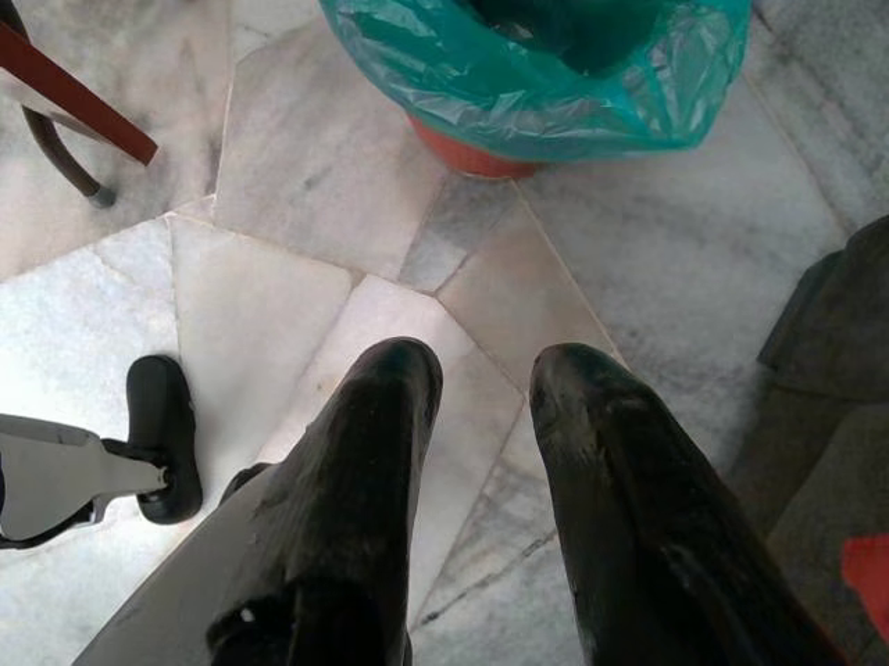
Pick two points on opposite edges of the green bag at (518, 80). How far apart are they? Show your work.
Physical span: about 22.3 cm
Opposite edges: (371, 80), (731, 80)
Apparent span = 731 - 371 = 360 px
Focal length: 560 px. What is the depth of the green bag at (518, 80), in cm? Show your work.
Depth = focal length * physical span / apparent span = 560 * 22.3 / 360 = 34.7 cm
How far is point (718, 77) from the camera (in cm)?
33.0
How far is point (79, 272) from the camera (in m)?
0.640
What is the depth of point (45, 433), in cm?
42.7
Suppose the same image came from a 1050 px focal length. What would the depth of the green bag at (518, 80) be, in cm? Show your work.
Depth = focal length * physical span / apparent span = 1050 * 22.3 / 360 = 65.0 cm
